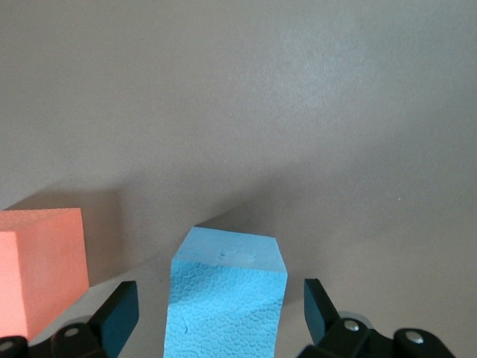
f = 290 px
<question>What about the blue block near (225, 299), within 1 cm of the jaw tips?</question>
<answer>No</answer>
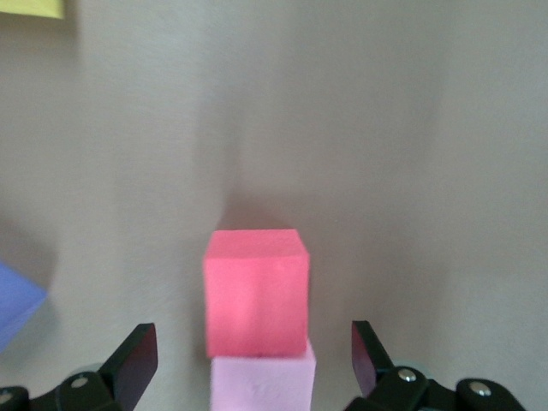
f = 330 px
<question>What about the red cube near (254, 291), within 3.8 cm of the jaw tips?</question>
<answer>Yes</answer>
